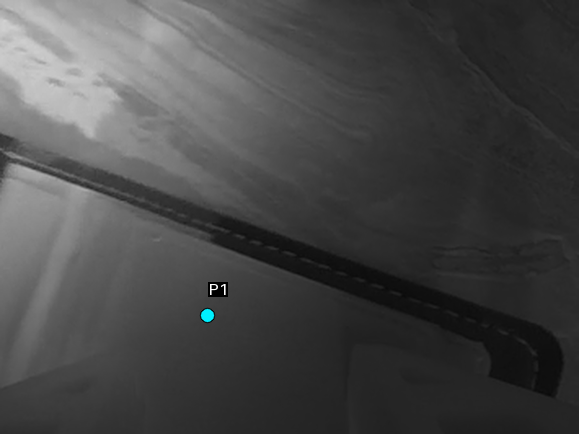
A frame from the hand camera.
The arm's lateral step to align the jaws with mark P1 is 0.7 cm to the left.
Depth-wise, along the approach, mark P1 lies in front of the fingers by 2.4 cm.
